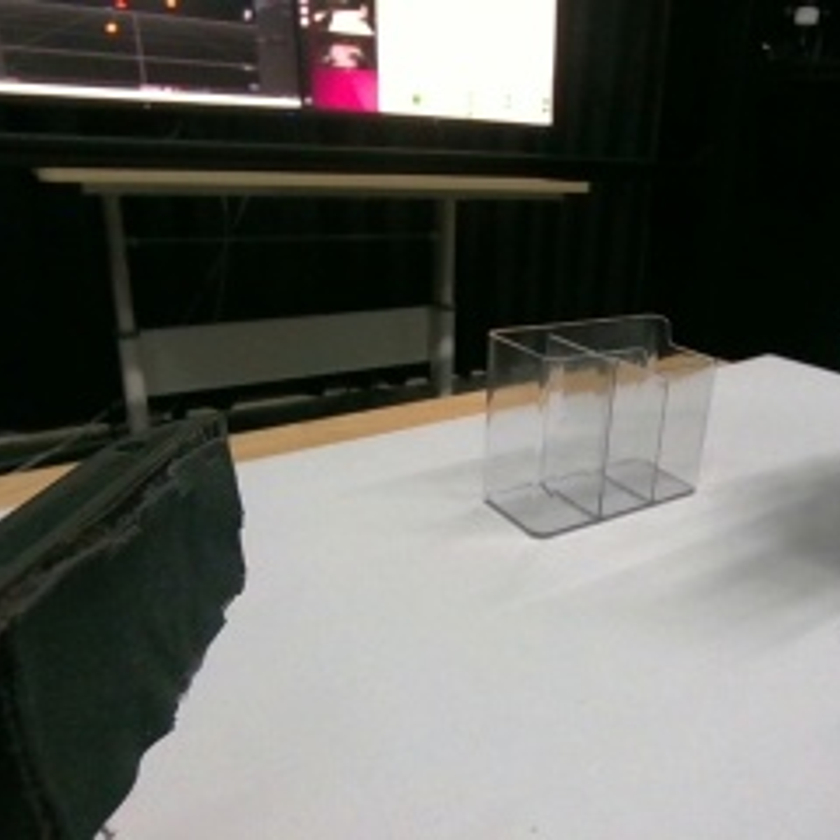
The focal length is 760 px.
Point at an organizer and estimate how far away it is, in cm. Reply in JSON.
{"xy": [596, 390], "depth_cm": 39.7}
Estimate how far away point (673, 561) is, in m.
0.395
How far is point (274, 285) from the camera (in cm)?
202.1
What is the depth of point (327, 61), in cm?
156.3
